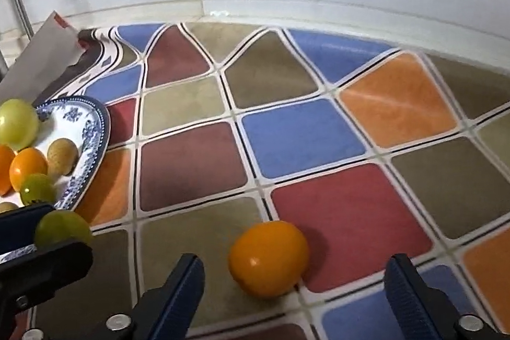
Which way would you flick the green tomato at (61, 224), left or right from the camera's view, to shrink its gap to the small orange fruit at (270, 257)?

Right

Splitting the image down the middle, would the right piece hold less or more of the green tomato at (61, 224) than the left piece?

Less

